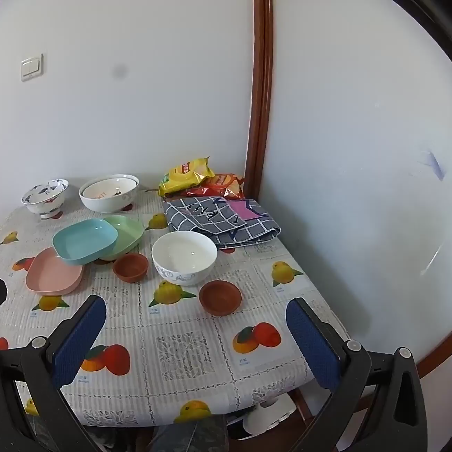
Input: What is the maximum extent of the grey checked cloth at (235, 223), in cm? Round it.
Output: Approx. 27 cm
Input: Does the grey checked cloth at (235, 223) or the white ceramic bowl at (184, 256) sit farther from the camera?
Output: The grey checked cloth
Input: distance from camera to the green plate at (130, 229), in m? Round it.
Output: Approx. 0.53 m
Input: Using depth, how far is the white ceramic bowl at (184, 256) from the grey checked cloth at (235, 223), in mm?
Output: Approx. 171 mm
